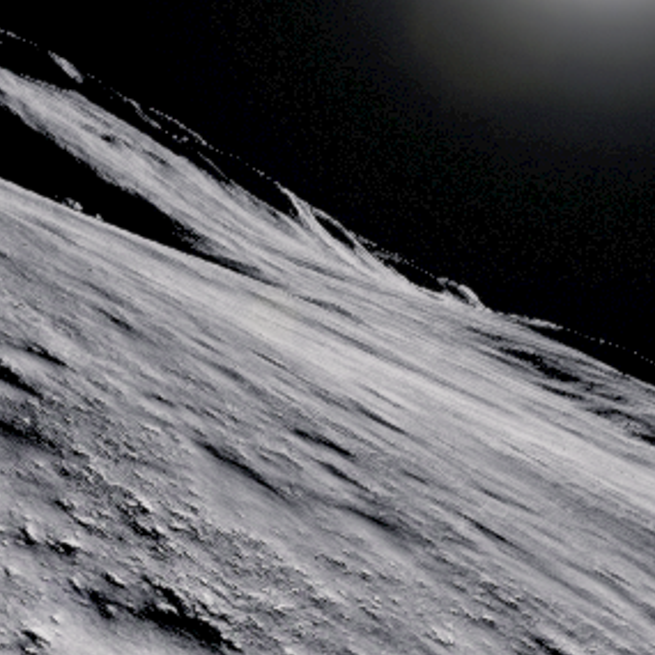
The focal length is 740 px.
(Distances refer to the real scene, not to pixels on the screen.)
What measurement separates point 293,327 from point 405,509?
133 feet

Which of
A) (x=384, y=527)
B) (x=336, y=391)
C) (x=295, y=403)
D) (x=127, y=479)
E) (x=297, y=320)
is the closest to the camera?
(x=127, y=479)

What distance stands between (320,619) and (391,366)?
4904 cm

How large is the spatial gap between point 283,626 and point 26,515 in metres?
1.82

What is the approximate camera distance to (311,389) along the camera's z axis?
42.2 ft

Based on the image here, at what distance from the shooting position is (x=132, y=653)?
3.50 m

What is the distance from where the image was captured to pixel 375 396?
16.0 metres

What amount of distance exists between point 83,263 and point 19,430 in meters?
8.92

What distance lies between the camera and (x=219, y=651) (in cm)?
395

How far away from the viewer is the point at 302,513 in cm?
678

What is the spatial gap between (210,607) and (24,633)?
1.39 metres

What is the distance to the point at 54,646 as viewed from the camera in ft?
10.6

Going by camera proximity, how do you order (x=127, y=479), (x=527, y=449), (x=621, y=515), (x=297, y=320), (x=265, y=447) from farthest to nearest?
(x=297, y=320), (x=527, y=449), (x=621, y=515), (x=265, y=447), (x=127, y=479)

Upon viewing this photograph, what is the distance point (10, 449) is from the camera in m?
4.93

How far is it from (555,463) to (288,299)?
5047 cm

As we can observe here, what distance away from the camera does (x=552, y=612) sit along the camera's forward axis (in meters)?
7.79

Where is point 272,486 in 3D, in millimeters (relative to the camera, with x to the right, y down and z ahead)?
(-551, 1568, 7079)

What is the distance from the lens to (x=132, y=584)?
4.11 meters

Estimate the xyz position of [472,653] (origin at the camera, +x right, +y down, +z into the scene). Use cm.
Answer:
(112, 258, 577)

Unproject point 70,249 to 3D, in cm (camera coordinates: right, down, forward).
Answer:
(-530, -158, 1476)

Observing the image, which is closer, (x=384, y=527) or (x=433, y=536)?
(x=384, y=527)

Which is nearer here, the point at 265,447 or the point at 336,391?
the point at 265,447
